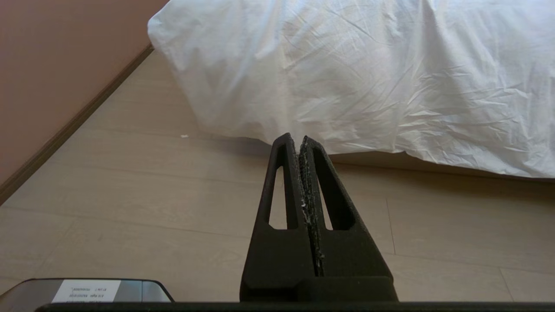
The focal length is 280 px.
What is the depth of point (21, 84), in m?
0.91
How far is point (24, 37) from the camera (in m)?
0.91
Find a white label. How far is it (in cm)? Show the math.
Position in the image: (78, 290)
Opposite edges: (57, 290), (116, 290)
Apparent span = 116 - 57 = 59 px
Actual span ~ 9.7 cm
Distance from the camera = focal length * actual span / apparent span = 280 * 9.7 / 59 = 46.0 cm
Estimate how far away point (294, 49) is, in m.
0.63
